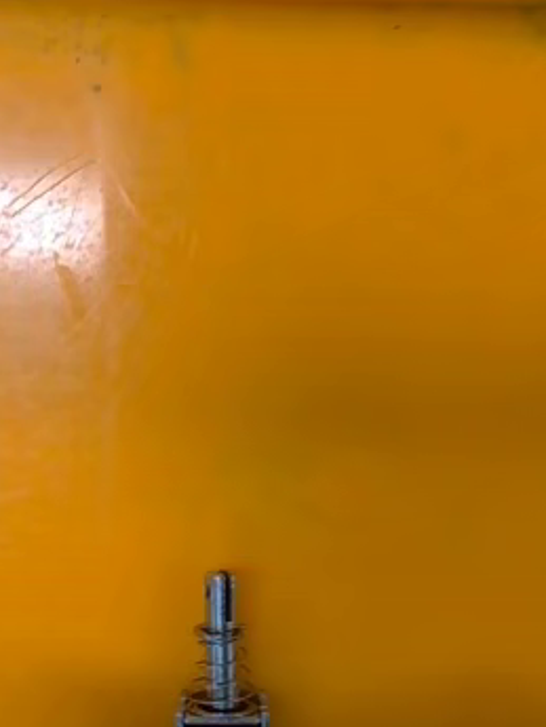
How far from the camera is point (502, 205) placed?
0.150 metres

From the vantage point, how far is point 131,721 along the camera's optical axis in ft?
0.469

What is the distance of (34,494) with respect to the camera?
14.1cm

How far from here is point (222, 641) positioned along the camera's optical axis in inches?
5.56

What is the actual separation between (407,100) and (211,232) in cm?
4.1

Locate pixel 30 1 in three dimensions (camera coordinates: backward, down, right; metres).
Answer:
(-0.140, -0.062, -0.041)

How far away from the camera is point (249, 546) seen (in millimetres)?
145

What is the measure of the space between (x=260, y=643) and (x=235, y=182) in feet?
0.266

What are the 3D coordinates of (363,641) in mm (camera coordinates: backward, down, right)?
(-148, 50, 16)

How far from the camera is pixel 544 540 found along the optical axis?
0.151 meters

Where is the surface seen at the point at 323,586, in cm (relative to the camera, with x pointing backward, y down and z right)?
(-14.7, 4.0, 0.9)

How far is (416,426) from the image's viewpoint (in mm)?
148

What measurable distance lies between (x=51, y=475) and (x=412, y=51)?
9.6cm

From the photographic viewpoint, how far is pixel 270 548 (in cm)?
14.6

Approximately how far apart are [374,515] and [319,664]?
28 millimetres

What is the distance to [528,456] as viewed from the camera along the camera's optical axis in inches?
5.93
